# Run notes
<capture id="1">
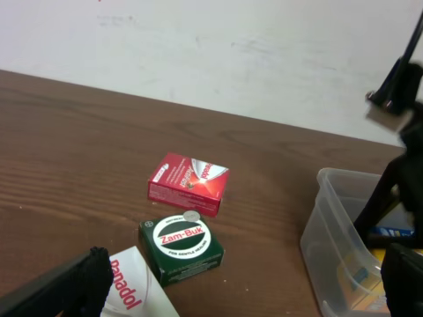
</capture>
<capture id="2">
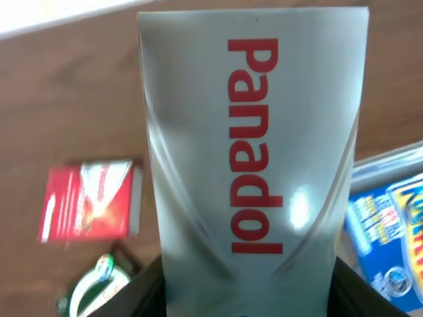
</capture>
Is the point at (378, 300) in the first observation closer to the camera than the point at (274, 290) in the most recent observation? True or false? False.
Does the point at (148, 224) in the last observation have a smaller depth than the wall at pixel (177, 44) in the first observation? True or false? True.
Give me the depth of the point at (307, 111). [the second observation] 6.0 centimetres.
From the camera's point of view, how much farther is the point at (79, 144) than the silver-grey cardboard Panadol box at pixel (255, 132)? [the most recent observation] 28.2 centimetres.
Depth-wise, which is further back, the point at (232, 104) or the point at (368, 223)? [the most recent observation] The point at (368, 223).
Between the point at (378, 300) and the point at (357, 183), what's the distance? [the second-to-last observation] 12.6 centimetres.
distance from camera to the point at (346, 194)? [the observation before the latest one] 30.8 centimetres.
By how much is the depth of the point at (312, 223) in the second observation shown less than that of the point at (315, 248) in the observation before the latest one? 22.4 centimetres.
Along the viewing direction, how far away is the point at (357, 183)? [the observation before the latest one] 30.2 centimetres.
